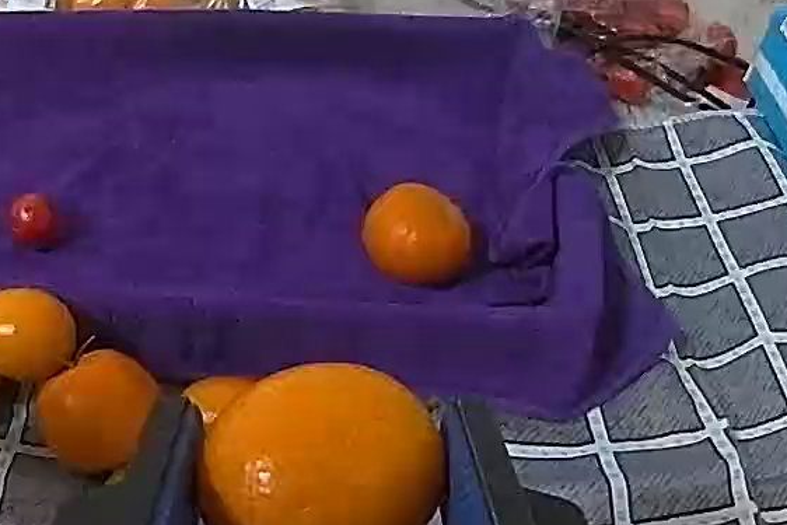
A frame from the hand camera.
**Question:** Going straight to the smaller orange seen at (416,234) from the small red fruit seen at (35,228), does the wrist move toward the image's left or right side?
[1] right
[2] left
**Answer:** [1] right

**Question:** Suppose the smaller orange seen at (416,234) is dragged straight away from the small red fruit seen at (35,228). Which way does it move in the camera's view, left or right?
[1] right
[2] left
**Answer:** [1] right

